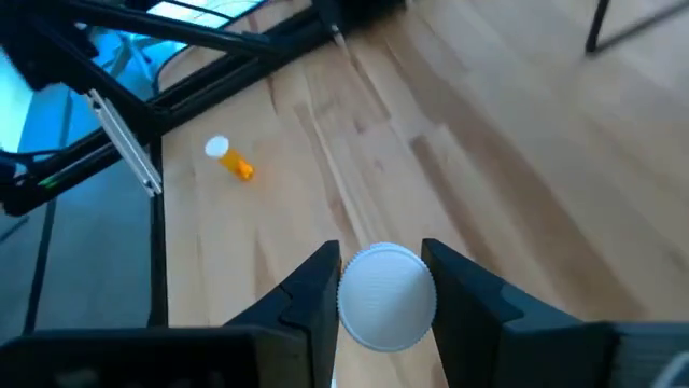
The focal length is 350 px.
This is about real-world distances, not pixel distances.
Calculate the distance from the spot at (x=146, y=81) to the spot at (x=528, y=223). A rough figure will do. 58 centimetres
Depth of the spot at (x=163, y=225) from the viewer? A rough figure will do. About 44 centimetres.
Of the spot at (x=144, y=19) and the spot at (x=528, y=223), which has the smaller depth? It's the spot at (x=528, y=223).
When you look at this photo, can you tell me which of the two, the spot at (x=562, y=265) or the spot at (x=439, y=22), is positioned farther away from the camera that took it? The farther one is the spot at (x=439, y=22).
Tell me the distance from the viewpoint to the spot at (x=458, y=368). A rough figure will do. Estimated at 8 centimetres.
